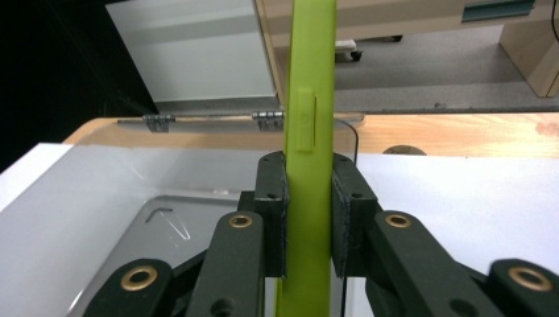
How far away does the small button bump at <306, 119> sit from the point where this was shot?
(A) 23.5 cm (B) 14.8 cm (C) 9.3 cm (D) 5.8 cm
C
Which of the spot at pixel <528, 246> and the spot at pixel <161, 23> is the camera farther from?
(A) the spot at pixel <161, 23> (B) the spot at pixel <528, 246>
A
Is the spot at pixel <350, 79> nearer the camera than the spot at pixel <161, 182>, or is it the reverse?
(A) the spot at pixel <161, 182> (B) the spot at pixel <350, 79>
A
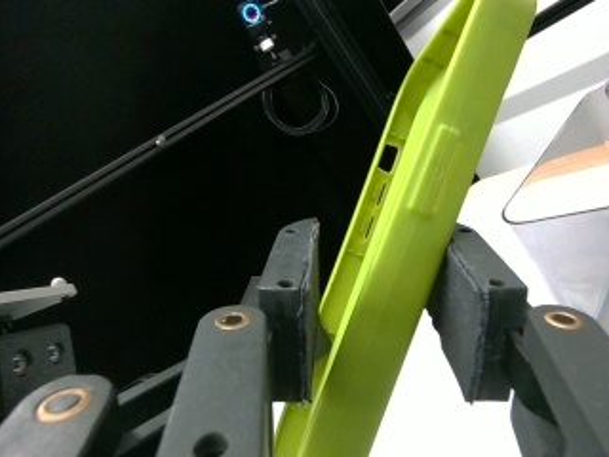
How far away does the spot at pixel <510, 288> sit from the point where this was shot?
(A) 1.6 cm (B) 7.0 cm (C) 0.8 cm (D) 3.4 cm
B
Which of the spot at pixel <63, 84> and the spot at pixel <364, 408> is the camera farther from?
(A) the spot at pixel <364, 408> (B) the spot at pixel <63, 84>
B
Is the spot at pixel <172, 44> nearer the camera than the spot at pixel <491, 225>, or is it the reverse?
(A) the spot at pixel <491, 225> (B) the spot at pixel <172, 44>
A
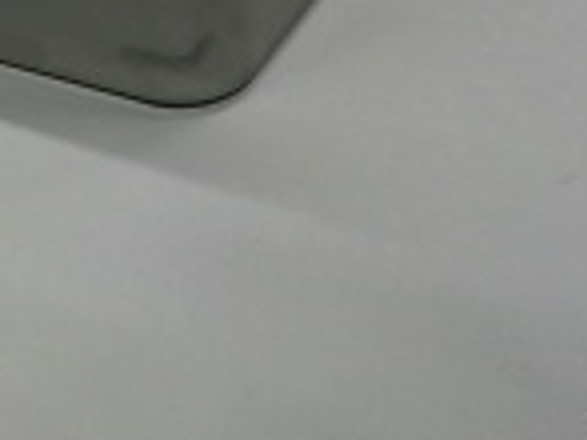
How far away does the spot at pixel <497, 422> sit from the point where this was shot?
(A) 4.3 cm (B) 16.5 cm (C) 32.3 cm (D) 8.5 cm
B
Which of the spot at pixel <53, 410> and the spot at pixel <581, 226> is the camera farther from?
(A) the spot at pixel <53, 410> (B) the spot at pixel <581, 226>
B
Is the spot at pixel <213, 82> nearer the camera than the spot at pixel <485, 374>, or is it the reverse?
(A) the spot at pixel <485, 374> (B) the spot at pixel <213, 82>
A
